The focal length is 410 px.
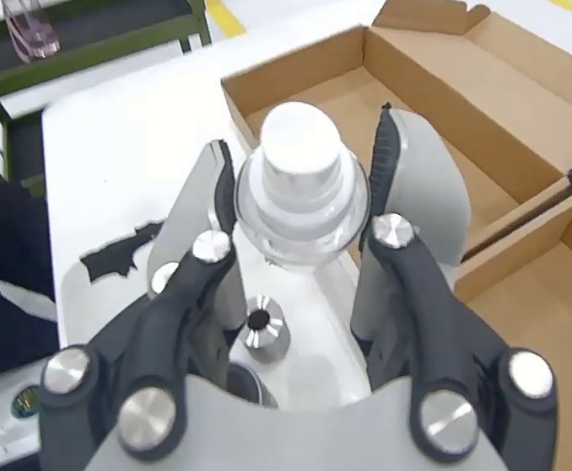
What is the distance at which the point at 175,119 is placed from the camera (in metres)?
0.538

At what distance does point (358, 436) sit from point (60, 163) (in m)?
0.561

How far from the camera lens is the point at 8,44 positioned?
3.420ft

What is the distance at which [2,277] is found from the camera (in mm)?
740

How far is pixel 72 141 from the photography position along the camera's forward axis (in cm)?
54.3

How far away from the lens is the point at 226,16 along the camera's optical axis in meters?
1.832

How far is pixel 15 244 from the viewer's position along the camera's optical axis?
2.292 ft

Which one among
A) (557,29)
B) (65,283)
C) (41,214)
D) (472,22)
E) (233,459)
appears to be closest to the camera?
(233,459)

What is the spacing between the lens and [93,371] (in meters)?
0.077

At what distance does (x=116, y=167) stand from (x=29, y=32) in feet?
2.557

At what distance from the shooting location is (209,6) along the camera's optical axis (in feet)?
6.270

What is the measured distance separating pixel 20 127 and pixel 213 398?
1.543 meters

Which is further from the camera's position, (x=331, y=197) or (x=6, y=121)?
(x=6, y=121)

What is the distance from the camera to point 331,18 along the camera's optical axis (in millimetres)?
615

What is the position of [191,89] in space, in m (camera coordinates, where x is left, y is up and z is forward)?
(0.144, 0.211, 0.566)

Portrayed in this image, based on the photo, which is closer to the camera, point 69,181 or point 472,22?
point 69,181

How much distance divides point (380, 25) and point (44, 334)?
0.682 meters

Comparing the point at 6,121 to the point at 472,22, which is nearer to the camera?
the point at 472,22

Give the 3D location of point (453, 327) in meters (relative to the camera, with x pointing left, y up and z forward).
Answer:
(-0.029, -0.016, 0.075)

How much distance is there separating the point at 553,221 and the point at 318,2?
1.856 m

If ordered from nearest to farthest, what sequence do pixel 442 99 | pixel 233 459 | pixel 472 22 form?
pixel 233 459
pixel 442 99
pixel 472 22

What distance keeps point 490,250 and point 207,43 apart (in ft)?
3.162

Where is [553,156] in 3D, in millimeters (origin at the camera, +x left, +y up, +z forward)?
(-242, 68, 340)
